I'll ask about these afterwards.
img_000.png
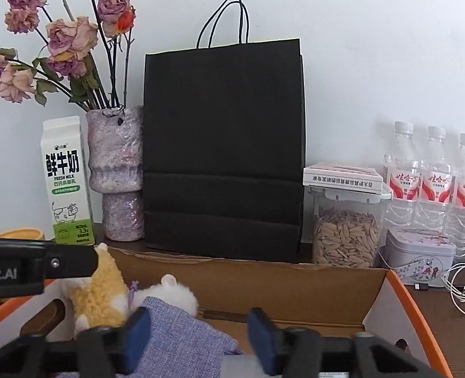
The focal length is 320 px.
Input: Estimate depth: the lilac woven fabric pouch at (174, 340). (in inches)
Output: 8.9 inches.
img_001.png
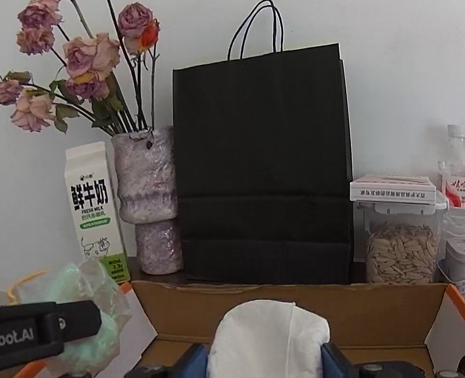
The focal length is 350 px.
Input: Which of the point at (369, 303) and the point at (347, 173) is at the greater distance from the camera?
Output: The point at (347, 173).
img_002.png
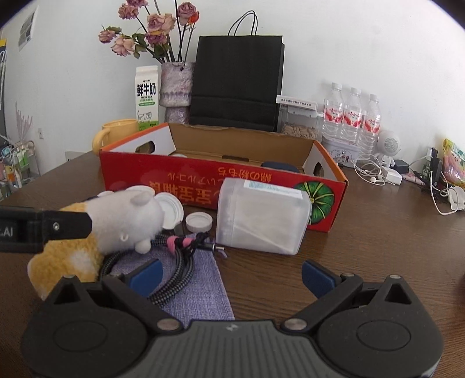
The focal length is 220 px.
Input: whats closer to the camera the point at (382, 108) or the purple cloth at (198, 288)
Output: The purple cloth at (198, 288).
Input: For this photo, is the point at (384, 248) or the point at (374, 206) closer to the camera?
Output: The point at (384, 248).
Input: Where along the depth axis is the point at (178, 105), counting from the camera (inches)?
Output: 23.7 inches.
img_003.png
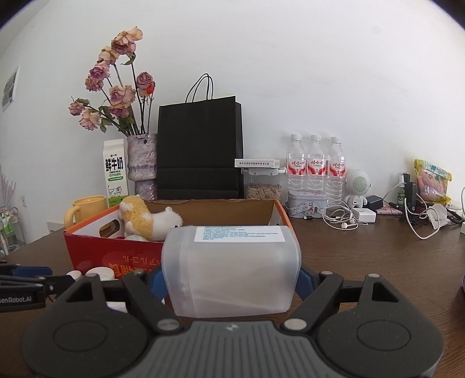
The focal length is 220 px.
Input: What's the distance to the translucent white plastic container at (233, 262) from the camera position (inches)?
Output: 4.4 inches.
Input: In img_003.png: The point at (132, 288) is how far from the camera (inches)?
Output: 3.0 inches.
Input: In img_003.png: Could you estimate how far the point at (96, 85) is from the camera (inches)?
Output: 20.5 inches.
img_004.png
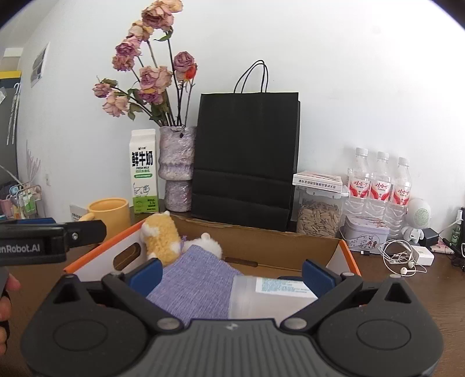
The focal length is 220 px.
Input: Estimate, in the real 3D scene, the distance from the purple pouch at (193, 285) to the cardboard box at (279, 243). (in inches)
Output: 6.4 inches.
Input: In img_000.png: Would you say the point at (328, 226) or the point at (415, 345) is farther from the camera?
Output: The point at (328, 226).
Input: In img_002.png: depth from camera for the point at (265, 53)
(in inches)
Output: 18.1 inches.
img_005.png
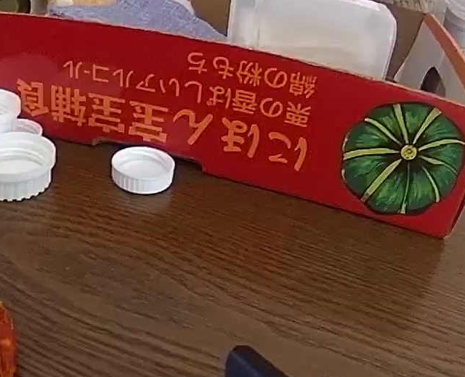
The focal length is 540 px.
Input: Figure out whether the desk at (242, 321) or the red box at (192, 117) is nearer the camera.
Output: The desk.
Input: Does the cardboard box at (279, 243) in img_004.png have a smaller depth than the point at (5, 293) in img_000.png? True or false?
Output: False.
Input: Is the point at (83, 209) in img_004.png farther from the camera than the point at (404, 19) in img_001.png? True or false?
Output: True.
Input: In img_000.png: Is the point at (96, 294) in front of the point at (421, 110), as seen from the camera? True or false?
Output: True.
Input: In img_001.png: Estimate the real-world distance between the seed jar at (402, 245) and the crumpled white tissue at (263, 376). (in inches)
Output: 14.3 inches.
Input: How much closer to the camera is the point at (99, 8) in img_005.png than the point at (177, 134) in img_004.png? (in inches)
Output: 7.4 inches.
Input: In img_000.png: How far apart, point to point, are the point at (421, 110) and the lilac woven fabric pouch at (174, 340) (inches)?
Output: 20.3 inches.
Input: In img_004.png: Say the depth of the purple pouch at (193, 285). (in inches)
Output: 9.6 inches.
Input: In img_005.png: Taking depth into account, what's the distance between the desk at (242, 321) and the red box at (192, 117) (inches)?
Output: 4.2 inches.
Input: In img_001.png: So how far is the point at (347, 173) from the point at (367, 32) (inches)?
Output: 10.0 inches.
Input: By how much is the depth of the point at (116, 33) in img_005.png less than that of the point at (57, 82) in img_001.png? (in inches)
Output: 12.1 inches.
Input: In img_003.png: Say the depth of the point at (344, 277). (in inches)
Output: 10.8 inches.
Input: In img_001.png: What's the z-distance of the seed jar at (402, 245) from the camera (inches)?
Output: 16.1 inches.
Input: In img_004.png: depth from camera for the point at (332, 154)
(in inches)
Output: 20.2 inches.
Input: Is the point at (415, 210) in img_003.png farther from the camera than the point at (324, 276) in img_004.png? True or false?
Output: True.
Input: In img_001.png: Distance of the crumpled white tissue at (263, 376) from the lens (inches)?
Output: 4.4 inches.
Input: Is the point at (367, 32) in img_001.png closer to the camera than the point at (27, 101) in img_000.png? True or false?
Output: True.
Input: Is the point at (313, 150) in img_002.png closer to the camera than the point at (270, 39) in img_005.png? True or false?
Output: False.
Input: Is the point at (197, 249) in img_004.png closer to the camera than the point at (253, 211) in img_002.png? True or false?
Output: False.
